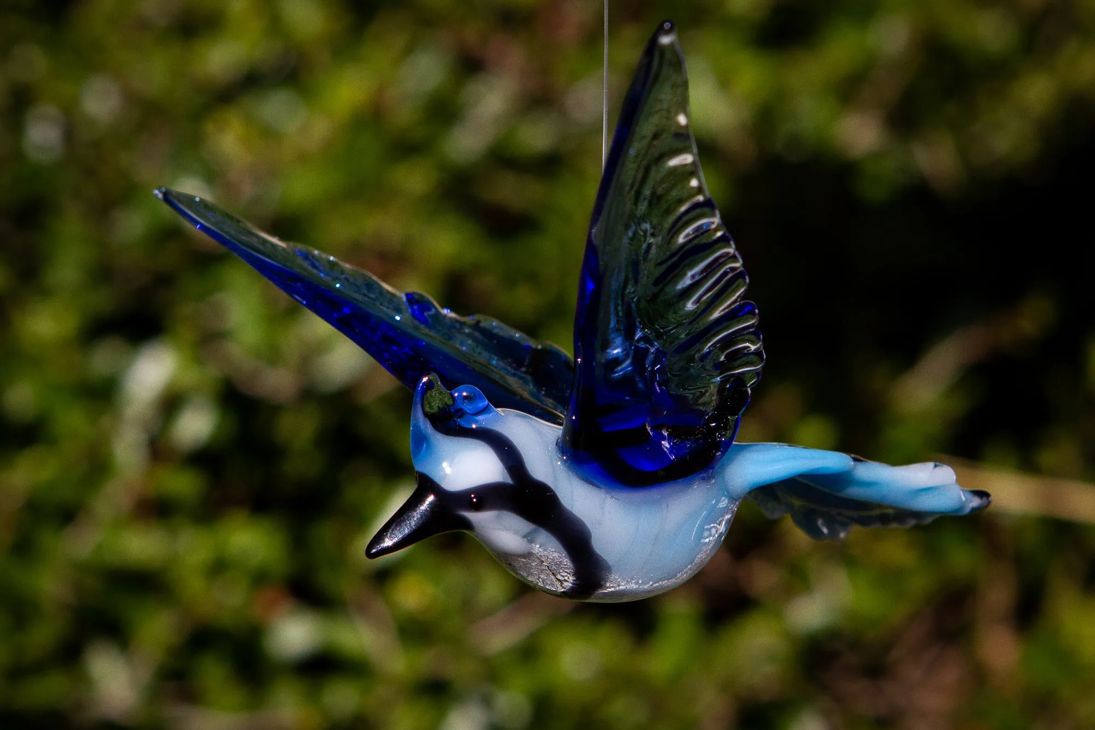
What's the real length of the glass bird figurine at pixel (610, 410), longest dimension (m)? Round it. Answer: Roughly 0.13 m.
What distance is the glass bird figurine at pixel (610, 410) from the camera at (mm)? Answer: 235 mm.
